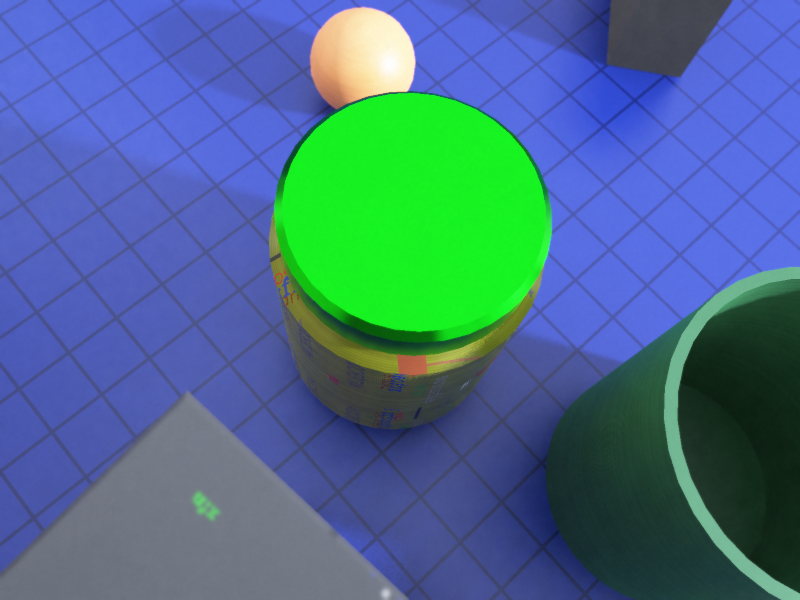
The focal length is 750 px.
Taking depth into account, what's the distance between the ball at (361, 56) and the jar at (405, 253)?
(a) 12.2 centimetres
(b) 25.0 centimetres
(a)
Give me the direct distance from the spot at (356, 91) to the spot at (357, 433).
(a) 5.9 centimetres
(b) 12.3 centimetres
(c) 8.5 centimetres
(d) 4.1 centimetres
(b)
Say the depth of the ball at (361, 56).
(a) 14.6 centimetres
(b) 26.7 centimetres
(b)
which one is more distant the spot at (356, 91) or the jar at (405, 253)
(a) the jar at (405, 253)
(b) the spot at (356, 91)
(b)
